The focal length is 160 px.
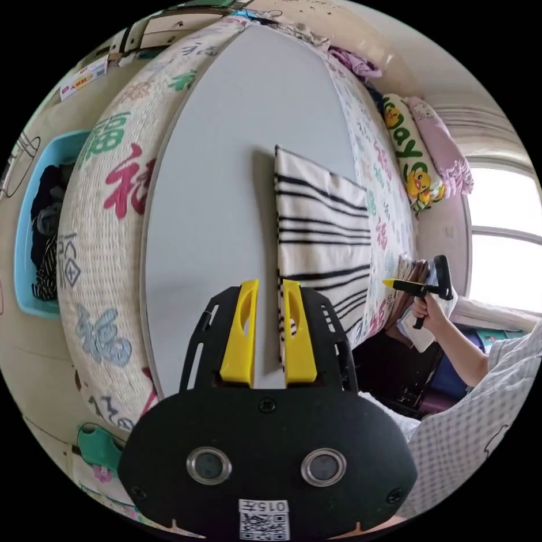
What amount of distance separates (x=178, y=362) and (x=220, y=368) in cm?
12.0

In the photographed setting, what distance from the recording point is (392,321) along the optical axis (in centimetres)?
57.1

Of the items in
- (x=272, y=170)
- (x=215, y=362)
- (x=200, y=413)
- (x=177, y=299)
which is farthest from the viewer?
(x=272, y=170)

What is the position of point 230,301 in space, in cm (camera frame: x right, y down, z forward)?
(-2.6, 1.9, 9.8)

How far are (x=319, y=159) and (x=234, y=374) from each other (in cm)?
32.9

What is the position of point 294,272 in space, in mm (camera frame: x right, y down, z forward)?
(31, 2, 213)

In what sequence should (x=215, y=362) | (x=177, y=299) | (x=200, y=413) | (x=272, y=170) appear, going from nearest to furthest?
(x=200, y=413), (x=215, y=362), (x=177, y=299), (x=272, y=170)

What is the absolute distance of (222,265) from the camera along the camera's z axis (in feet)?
0.54

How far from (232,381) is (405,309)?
78.6 centimetres

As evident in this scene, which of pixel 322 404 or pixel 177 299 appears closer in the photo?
pixel 322 404

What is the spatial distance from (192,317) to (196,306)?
1.3 cm

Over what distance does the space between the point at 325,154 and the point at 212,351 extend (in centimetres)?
35.3

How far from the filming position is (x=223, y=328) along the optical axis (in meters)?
0.08

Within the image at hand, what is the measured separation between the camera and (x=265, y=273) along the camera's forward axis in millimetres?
195

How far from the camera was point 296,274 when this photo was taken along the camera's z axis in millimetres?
215

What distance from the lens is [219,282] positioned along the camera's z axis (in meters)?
0.16

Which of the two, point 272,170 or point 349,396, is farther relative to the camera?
point 272,170

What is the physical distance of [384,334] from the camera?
56.3cm

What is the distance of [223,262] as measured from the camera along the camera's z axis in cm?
16.4

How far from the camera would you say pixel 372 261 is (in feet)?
1.35

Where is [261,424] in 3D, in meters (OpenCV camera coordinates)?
(-0.003, 0.049, 0.037)

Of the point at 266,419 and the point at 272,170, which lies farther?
the point at 272,170
